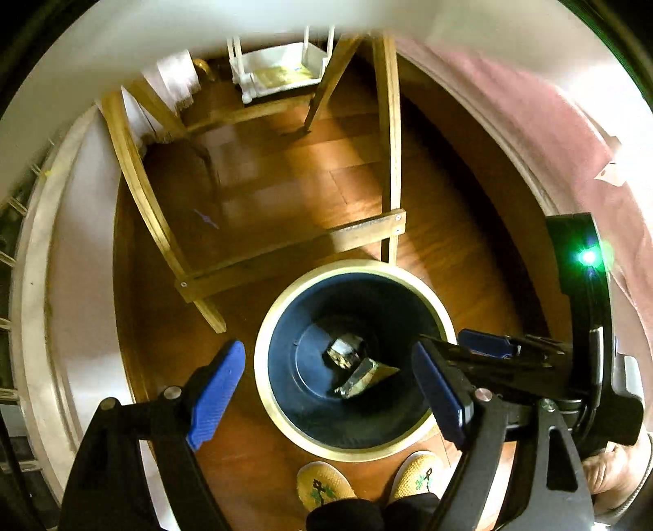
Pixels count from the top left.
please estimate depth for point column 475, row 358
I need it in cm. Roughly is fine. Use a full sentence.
Seen from the camera, point column 475, row 358 lies at a depth of 11 cm.
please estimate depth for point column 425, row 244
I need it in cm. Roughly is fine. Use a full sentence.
Seen from the camera, point column 425, row 244 lies at a depth of 59 cm.
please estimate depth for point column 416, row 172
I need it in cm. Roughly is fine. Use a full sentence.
Seen from the camera, point column 416, row 172 lies at a depth of 66 cm.
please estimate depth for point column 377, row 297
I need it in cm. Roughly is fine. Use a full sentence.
Seen from the camera, point column 377, row 297 lies at a depth of 37 cm.
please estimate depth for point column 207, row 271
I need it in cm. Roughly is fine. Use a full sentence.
Seen from the camera, point column 207, row 271 lies at a depth of 37 cm.
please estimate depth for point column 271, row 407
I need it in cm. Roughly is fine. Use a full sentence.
Seen from the camera, point column 271, row 407 lies at a depth of 24 cm.
